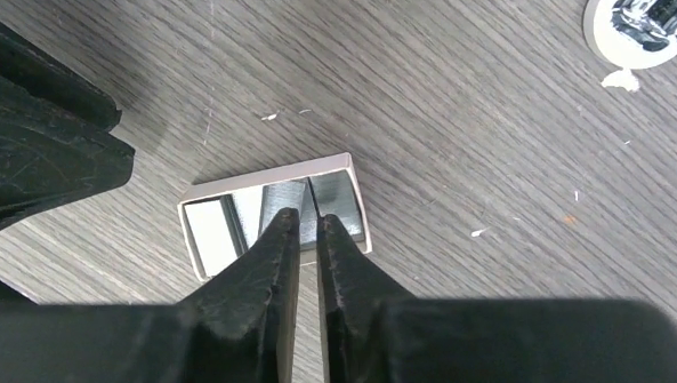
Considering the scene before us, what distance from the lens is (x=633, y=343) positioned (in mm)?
34

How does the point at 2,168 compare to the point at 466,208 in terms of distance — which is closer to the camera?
the point at 2,168

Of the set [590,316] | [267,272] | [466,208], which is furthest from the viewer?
[466,208]

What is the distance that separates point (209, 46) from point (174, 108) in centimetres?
2.3

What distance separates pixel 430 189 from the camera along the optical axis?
0.16 meters

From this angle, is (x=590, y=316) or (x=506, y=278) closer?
(x=590, y=316)

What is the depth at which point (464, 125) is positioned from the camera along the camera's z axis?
0.15 meters

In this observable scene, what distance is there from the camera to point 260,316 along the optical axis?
8.0 cm

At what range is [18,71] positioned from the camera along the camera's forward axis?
4.51 inches

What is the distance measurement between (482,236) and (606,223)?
0.130ft

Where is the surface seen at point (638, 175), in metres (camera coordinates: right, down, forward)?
(0.093, -0.005, 0.157)

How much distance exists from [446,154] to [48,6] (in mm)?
129

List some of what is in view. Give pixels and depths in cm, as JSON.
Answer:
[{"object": "small open tray", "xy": [194, 245], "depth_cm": 15.7}, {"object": "staples", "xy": [335, 199], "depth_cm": 15.3}]

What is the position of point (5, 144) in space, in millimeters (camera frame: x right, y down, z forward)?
(-74, -10, 105)

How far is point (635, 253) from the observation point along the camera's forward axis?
16.8cm

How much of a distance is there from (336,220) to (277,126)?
40 mm

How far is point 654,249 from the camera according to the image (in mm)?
167

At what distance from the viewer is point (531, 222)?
0.539 ft
